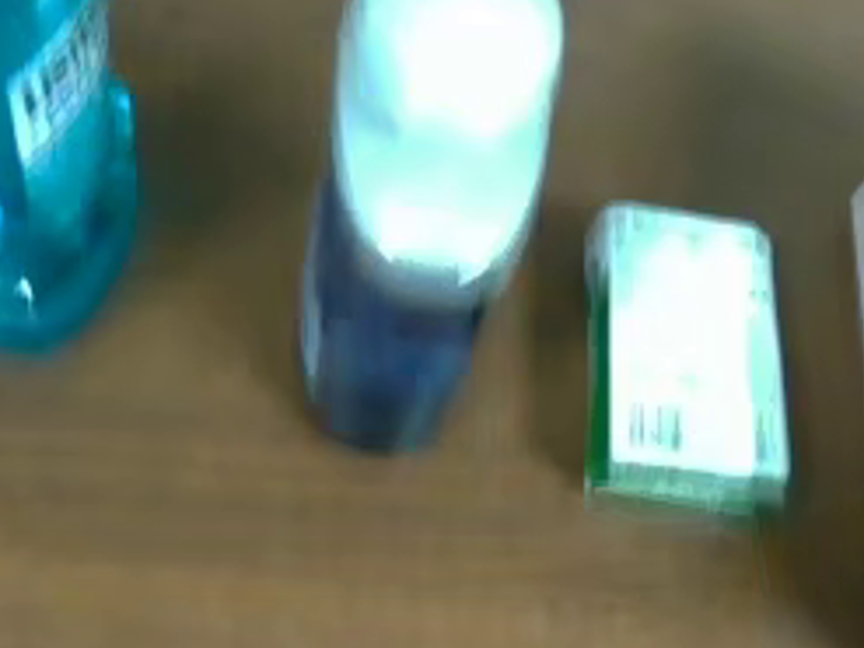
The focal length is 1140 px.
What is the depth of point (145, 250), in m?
0.32
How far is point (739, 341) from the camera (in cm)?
32.8
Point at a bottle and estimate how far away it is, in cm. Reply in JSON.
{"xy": [445, 78], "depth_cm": 21.2}
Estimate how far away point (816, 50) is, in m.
0.44
